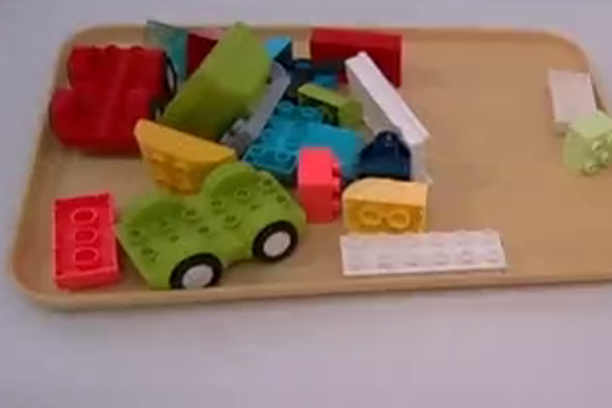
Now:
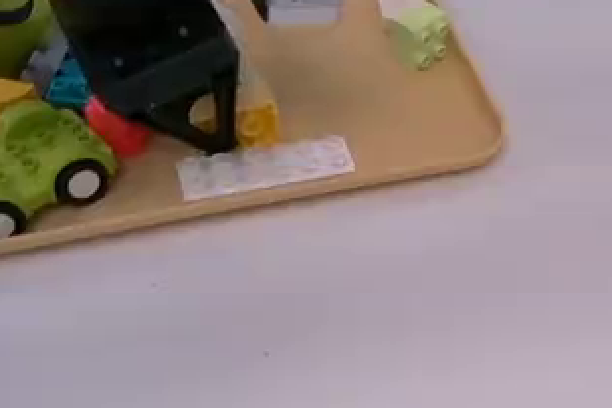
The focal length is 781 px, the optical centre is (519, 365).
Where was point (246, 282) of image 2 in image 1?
[401, 363]
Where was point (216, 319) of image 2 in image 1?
[369, 397]
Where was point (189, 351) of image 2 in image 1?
out of view
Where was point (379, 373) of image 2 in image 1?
out of view
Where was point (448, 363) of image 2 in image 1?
out of view
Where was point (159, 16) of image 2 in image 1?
moved
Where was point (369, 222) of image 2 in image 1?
[523, 320]
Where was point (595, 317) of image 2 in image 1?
out of view
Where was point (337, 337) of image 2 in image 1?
out of view
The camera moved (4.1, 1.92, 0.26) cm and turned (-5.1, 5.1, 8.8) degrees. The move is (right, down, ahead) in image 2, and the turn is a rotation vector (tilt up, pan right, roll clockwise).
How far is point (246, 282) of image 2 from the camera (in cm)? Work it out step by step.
In image 1: (401, 363)
Lens distortion: small
With the camera's turn undone = (401, 363) rotated by (5.1, -5.1, -8.8) degrees = (324, 317)
Disparity in x = 324 - 246 = 78 px
Pixels from centre = 324 - 519 = -195 px
Depth = (focal length × move right - pixels from centre × move ahead) / disparity = (781 × 4.1 - (-195) × 0.26) / 78 = (3202.1 - (-50.7)) / 78 = 3252.8 / 78 = 41.7 cm
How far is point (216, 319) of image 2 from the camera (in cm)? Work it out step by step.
In image 1: (369, 397)
Lens distortion: small
With the camera's turn undone = (369, 397) rotated by (5.1, -5.1, -8.8) degrees = (297, 356)
Disparity in x = 297 - 216 = 81 px
Pixels from centre = 297 - 519 = -222 px
Depth = (focal length × move right - pixels from centre × move ahead) / disparity = (781 × 4.1 - (-222) × 0.26) / 81 = (3202.1 - (-57.72)) / 81 = 3259.82 / 81 = 40.2 cm
